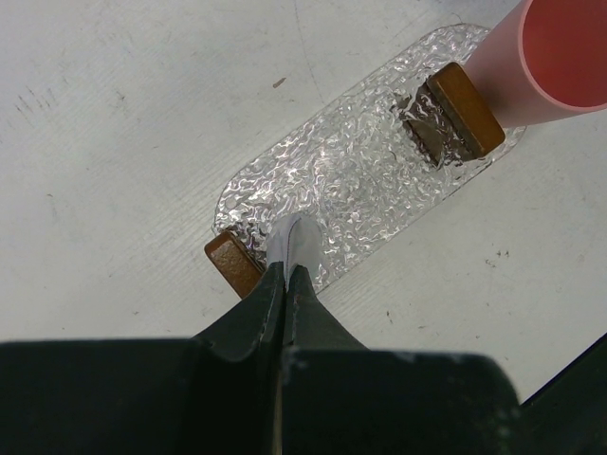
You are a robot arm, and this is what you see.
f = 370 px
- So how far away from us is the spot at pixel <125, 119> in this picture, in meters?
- 0.292 m.
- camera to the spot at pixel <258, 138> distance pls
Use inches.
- 11.8 in.
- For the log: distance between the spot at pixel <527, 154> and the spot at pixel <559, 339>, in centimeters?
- 16.4 cm.
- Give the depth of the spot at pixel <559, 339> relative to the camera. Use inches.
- 12.7 in.
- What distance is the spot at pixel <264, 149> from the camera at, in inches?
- 11.8 in.
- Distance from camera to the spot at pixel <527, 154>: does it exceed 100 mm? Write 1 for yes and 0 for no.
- 1
